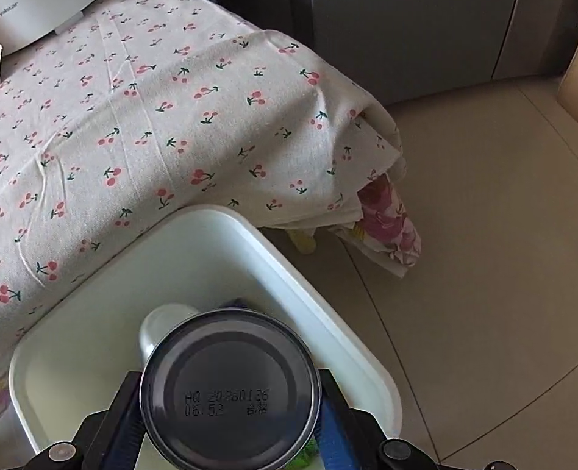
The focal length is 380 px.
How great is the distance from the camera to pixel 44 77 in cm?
31.0

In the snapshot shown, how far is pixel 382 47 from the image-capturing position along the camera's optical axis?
49.2 cm

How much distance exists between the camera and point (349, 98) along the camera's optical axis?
266 mm

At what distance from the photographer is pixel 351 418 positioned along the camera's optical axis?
88 millimetres

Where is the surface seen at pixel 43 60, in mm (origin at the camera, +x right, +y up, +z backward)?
(-266, 214, -330)

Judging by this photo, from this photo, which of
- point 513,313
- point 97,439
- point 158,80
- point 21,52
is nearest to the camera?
point 97,439

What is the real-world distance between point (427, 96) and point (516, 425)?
59.4 centimetres

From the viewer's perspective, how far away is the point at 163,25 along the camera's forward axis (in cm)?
31.9

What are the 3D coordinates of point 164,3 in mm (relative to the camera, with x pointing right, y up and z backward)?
(-124, 264, -345)

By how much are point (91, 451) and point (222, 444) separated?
0.130 ft

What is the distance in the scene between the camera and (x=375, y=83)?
1.799 ft

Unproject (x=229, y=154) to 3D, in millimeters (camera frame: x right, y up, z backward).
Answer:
(-37, 53, -239)

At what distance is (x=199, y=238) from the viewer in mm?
279

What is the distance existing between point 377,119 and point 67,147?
0.838ft

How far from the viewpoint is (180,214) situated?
25.6 centimetres

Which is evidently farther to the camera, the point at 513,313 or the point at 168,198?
the point at 513,313

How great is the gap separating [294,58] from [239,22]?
79 millimetres

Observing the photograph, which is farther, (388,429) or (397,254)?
(397,254)

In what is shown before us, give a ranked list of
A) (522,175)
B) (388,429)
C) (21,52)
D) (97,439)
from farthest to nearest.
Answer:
(522,175)
(21,52)
(388,429)
(97,439)

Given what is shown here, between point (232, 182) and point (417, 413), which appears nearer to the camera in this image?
point (232, 182)

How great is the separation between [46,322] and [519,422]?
22.77 inches

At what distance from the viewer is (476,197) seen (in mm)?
574

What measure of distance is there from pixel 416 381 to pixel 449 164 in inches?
14.35
